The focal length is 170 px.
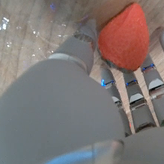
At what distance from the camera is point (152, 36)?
0.523ft

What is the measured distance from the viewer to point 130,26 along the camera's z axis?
116 millimetres

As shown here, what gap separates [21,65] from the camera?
7.31 inches

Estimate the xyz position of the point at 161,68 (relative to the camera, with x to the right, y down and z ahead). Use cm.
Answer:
(10.9, -1.8, 21.1)

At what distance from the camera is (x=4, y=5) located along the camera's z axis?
0.130m

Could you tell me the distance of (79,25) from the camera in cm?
14.5

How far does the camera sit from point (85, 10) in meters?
0.133

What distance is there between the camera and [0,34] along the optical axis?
0.151 metres

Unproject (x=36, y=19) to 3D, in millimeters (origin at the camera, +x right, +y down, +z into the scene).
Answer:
(-31, -43, 140)

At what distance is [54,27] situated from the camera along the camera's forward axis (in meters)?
0.147

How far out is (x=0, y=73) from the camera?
7.69 inches

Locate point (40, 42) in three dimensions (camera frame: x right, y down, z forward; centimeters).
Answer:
(-3.3, -3.1, 16.0)
